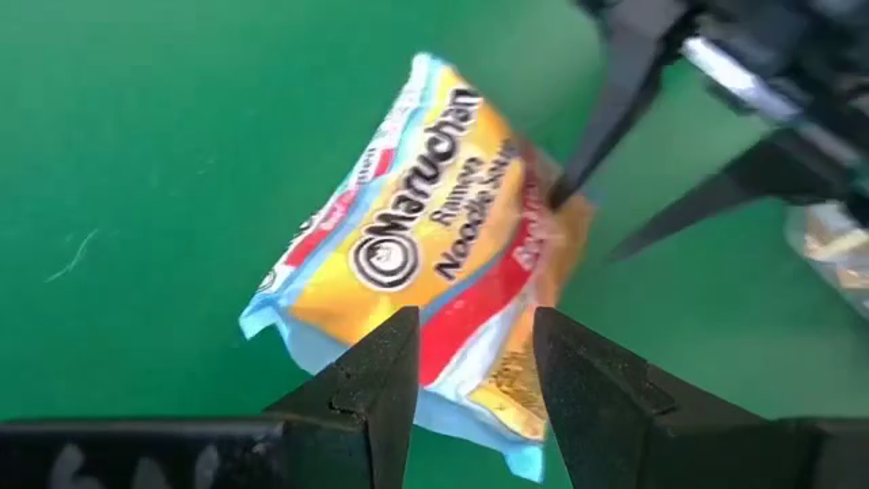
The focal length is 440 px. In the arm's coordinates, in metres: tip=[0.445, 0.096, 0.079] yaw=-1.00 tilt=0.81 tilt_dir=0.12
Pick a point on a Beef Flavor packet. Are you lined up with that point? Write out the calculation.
Beef Flavor packet: pixel (436, 237)
Spot straight below the gripper: (384, 358)
Gap right in the picture ≈ 0.007 m
Gap up in the picture ≈ 0.041 m
Picture right, in the arm's axes = (cos(yaw), sin(yaw)) = (cos(-1.00), sin(-1.00)) = (0.540, -0.841)
Picture up, in the arm's axes = (-sin(yaw), cos(yaw)) = (0.841, 0.540)
Move = gap right · picture right + gap up · picture up = 0.007 · (0.540, -0.841) + 0.041 · (0.841, 0.540) = (0.038, 0.016) m
Goal = tip + move = (0.445, 0.096) + (0.038, 0.016) = (0.483, 0.112) m
Distance to move = √(0.038² + 0.016²) = 0.041 m
Lined up (within 0.02 m)? 0.041 ≥ 0.02, so no
